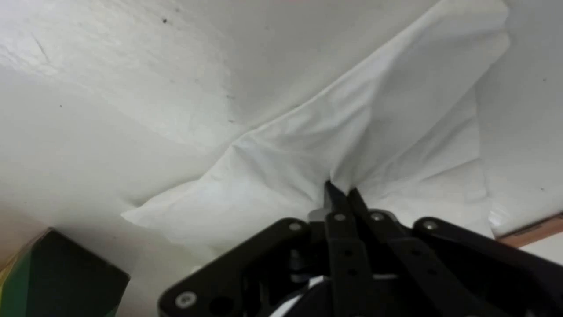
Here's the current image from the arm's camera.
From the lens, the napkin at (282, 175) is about 16.3 centimetres away.
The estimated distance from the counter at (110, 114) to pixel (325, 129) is 9.7 centimetres.
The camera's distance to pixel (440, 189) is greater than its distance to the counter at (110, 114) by 2.8 centimetres.
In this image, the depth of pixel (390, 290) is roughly 9.0 centimetres.
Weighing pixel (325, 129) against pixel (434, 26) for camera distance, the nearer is pixel (434, 26).
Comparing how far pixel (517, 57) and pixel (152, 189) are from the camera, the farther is pixel (152, 189).
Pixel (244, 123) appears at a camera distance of 14.9 centimetres.
